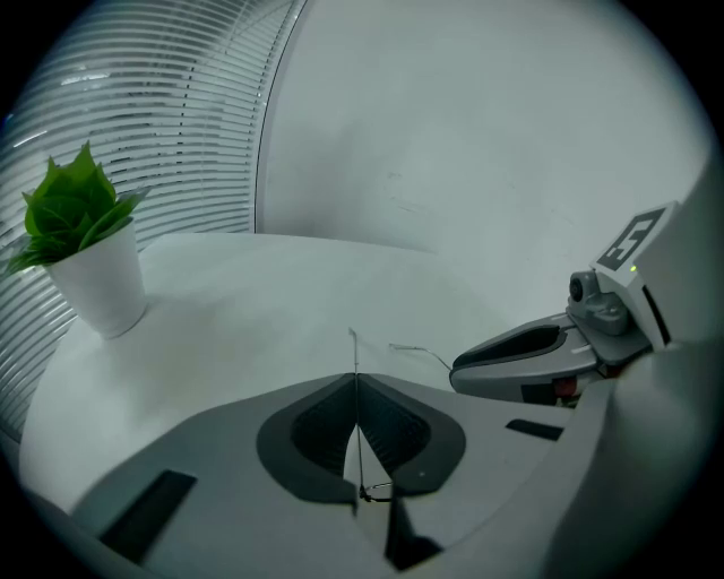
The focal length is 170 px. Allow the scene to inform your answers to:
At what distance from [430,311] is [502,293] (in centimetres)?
45.1

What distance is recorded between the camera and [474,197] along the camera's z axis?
0.46 metres

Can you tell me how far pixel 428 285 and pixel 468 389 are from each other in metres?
0.25

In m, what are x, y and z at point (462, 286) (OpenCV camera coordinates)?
(0.246, -0.007, 0.381)

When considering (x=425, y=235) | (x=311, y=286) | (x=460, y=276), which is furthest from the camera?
(x=425, y=235)

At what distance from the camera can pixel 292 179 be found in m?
0.51

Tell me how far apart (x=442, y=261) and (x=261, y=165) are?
0.64m

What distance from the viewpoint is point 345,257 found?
342 millimetres

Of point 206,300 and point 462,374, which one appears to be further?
point 206,300

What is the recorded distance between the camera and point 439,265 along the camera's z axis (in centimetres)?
46.4

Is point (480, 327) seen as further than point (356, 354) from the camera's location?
Yes

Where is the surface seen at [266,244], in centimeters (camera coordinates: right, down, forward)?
(-18.8, -8.9, 30.9)

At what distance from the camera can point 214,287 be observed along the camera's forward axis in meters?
0.18

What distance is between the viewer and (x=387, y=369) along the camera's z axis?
6.10 inches

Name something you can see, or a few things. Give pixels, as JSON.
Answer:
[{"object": "white pot", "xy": [104, 290]}]

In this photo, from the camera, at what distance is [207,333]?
0.13 meters

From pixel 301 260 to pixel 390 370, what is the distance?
0.23m

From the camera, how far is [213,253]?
24.1cm
